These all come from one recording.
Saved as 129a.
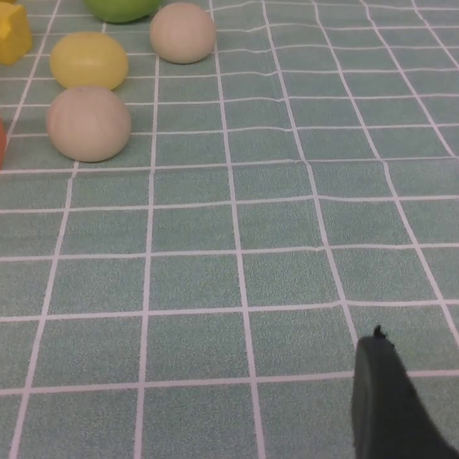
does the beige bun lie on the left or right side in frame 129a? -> Left
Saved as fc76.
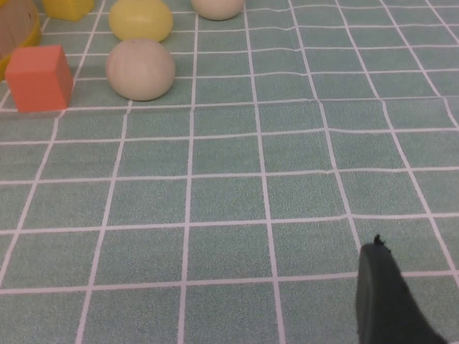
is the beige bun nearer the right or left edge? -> Left
